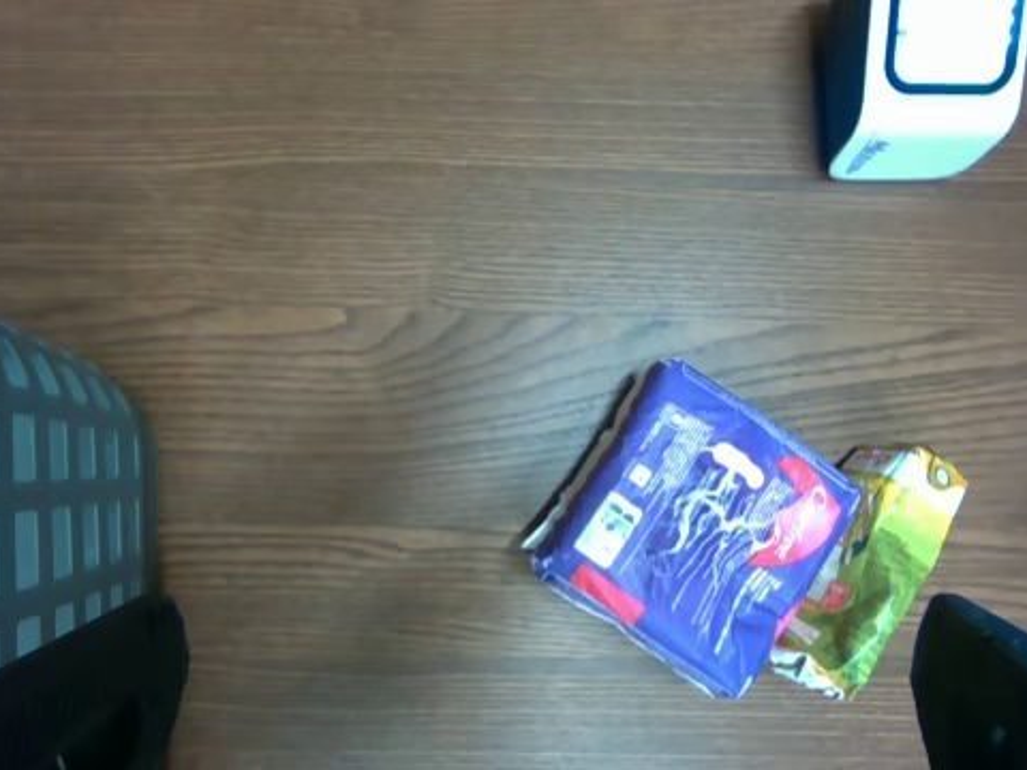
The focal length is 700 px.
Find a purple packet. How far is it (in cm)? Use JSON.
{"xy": [685, 537], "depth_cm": 33.7}
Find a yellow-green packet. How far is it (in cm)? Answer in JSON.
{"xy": [884, 557], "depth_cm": 35.1}
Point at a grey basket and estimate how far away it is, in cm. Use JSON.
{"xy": [1, 439], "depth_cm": 23.1}
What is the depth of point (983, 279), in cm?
42.8
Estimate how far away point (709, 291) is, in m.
0.42
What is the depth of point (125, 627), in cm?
8.3
